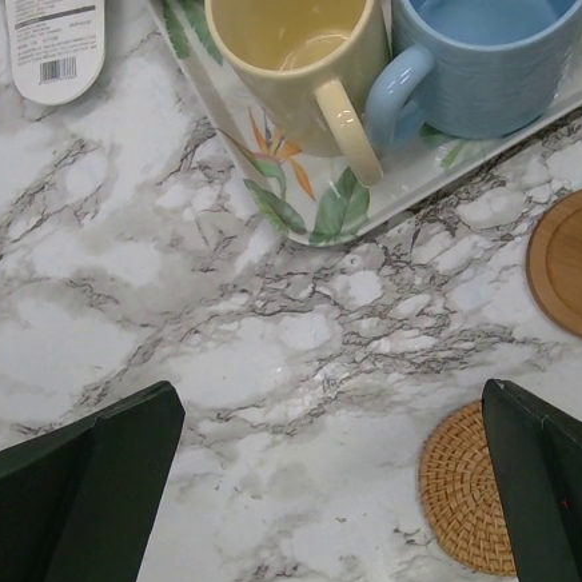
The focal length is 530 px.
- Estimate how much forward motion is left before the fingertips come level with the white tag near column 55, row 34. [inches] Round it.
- 12 in
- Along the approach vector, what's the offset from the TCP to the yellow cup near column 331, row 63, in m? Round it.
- 0.16 m
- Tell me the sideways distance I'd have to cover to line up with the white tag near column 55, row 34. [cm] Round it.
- Left 19 cm
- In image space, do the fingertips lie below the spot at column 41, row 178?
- Yes
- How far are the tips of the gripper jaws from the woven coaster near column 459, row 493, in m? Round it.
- 0.18 m
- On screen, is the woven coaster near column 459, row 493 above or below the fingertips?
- Below
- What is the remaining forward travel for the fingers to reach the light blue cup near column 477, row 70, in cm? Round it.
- 17 cm
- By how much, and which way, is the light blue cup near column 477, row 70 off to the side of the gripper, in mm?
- Right 65 mm
